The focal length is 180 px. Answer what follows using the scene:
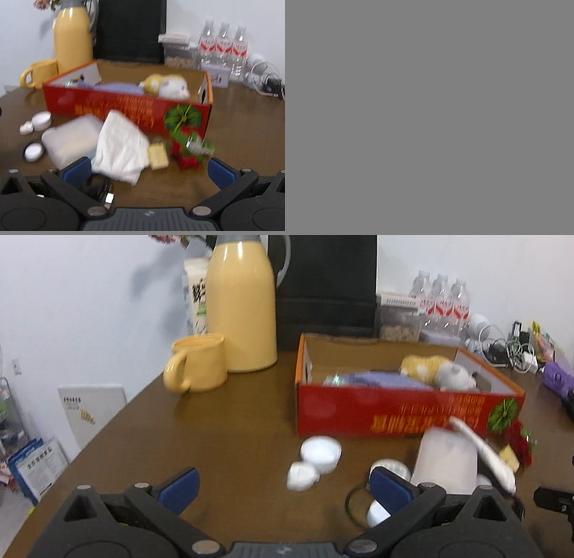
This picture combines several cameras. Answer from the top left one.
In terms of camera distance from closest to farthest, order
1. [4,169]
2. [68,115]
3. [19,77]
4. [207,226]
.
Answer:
1. [207,226]
2. [4,169]
3. [68,115]
4. [19,77]

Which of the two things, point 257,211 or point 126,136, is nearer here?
point 257,211

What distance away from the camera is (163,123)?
0.284 m

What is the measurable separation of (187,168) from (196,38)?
57.4 cm

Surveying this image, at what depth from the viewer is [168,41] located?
1.731 feet

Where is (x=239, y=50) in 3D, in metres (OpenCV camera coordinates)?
(0.354, -0.242, 0.557)

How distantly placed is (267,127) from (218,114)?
0.124 meters

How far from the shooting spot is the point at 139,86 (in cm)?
41.9

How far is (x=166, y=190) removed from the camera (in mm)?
200

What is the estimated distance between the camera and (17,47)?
912mm

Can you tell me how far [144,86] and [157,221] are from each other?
38.5cm

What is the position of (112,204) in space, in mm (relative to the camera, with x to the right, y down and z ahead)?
(-35, 99, 180)

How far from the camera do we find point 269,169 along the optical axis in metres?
0.219

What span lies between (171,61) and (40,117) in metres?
0.443

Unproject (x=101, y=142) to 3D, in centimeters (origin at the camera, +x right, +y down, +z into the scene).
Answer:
(-4.9, 3.3, 21.1)

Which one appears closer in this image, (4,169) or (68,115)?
(4,169)

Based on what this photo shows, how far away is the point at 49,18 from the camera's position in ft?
2.513

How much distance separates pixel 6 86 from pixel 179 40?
132.8 centimetres

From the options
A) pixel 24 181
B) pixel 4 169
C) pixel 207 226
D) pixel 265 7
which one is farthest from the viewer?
pixel 265 7

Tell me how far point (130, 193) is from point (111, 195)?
0.084 ft

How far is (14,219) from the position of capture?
1.65 inches

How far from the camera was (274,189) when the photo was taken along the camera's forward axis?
6.0cm

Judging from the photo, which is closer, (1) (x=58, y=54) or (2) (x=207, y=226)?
(2) (x=207, y=226)
